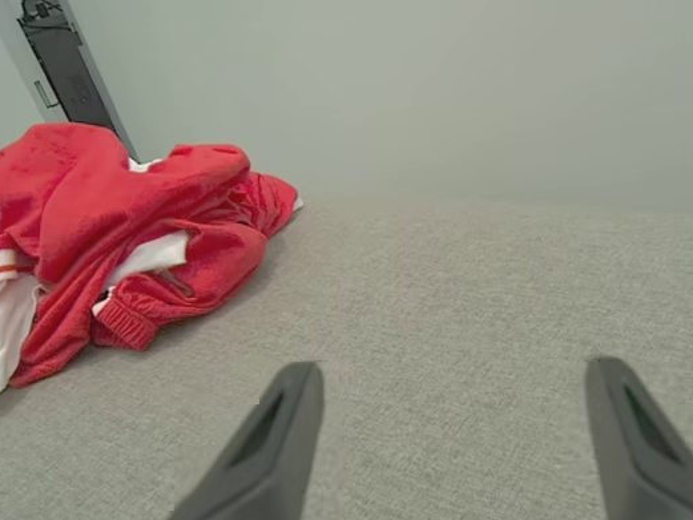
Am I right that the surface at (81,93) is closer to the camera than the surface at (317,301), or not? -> No
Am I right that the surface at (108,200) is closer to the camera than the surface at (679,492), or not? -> No
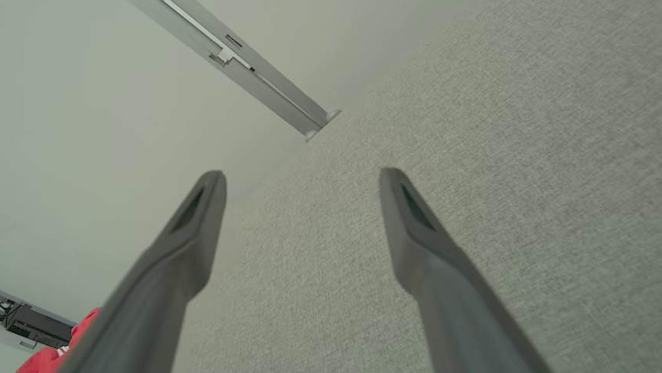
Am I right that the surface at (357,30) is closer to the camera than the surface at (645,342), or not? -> No
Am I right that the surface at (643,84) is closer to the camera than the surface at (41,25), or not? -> Yes
